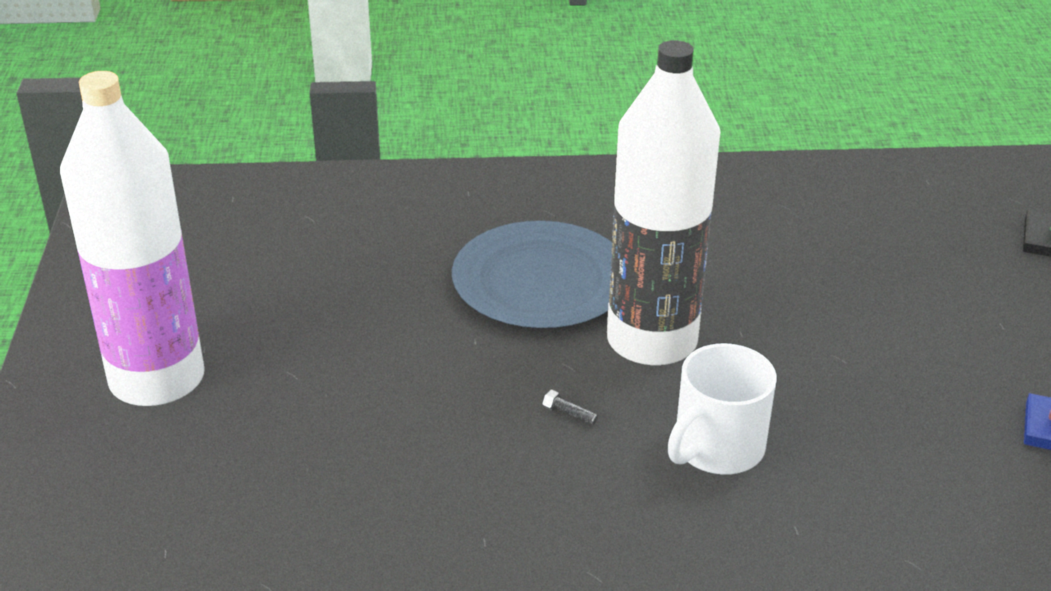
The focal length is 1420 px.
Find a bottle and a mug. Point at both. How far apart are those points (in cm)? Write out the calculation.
Bottle: pixel (662, 213), depth ≈ 124.3 cm
Mug: pixel (718, 423), depth ≈ 119.8 cm
Difference across the image ≈ 18.4 cm
Depth difference = 124.3 - 119.8 = 4.5 cm
Total distance = √(difference across the image² + depth difference²) = √(18.4² + 4.5²) = 18.9 cm
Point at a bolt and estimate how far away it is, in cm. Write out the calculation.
Pixel: (567, 407)
Opposite edges: (544, 396), (595, 422)
Span in pixels = √((595 - 544)² + (422 - 396)²) = 57 px
Physical span ≈ 5.2 cm
Distance = focal length × physical span / span in pixels = 1420 × 5.2 / 57 = 129.5 cm
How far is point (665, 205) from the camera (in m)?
1.24
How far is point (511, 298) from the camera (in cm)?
142.2
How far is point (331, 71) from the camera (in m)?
3.35
